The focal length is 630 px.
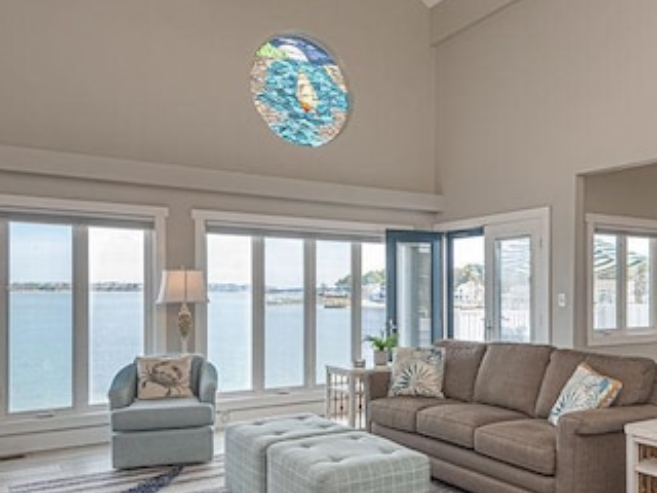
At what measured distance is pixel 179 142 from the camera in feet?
19.7

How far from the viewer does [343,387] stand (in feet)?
19.8

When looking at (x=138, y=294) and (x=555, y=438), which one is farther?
(x=138, y=294)

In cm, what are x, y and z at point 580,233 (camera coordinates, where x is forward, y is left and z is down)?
(552, -225, -11)

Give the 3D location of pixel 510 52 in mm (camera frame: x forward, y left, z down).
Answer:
(6340, -1829, -1923)

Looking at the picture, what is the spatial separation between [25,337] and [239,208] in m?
2.18

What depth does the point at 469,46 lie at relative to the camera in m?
6.92

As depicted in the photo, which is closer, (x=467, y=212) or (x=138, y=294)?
(x=138, y=294)

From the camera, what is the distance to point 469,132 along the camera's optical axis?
6.88 m

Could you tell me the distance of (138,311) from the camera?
581cm

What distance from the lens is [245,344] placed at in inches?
248

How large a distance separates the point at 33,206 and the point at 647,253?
597cm

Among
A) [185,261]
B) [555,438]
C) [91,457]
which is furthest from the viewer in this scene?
[185,261]

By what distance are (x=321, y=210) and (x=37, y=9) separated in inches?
119

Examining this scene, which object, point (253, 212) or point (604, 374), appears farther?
point (253, 212)

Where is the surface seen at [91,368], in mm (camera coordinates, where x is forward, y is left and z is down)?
(5570, 2071, 1086)

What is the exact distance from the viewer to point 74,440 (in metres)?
5.33

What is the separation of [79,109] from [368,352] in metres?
3.74

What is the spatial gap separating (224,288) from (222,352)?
2.05 ft

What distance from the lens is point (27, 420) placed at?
5.22 meters

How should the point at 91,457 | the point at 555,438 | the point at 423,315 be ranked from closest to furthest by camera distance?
the point at 555,438
the point at 91,457
the point at 423,315

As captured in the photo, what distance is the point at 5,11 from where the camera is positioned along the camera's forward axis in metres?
5.32

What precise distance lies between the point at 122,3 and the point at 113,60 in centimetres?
52
